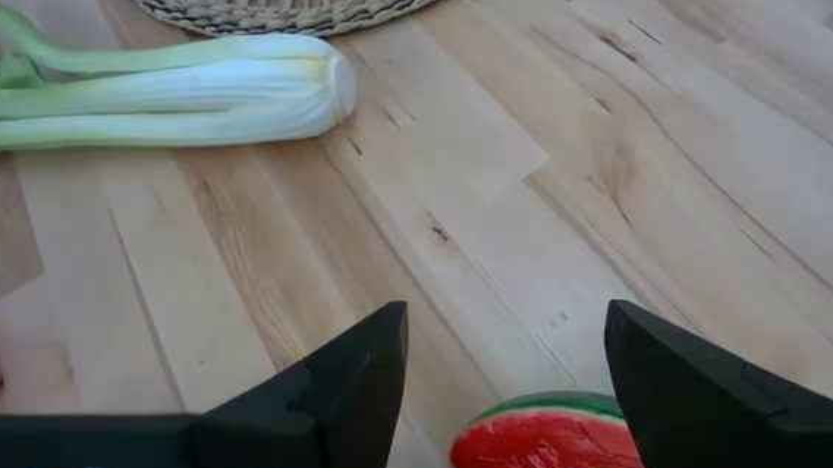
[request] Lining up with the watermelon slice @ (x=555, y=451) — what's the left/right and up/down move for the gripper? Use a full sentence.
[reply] To line the gripper up with the watermelon slice @ (x=555, y=451), it should move 2.1 centimetres right and 7.6 centimetres down.
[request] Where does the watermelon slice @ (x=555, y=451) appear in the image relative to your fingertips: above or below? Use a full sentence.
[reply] The watermelon slice @ (x=555, y=451) appears below the fingertips in the image.
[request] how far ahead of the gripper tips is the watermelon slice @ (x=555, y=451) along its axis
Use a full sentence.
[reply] In the pointing direction, the distance still to close between the jaws and the watermelon slice @ (x=555, y=451) is 3.8 centimetres.
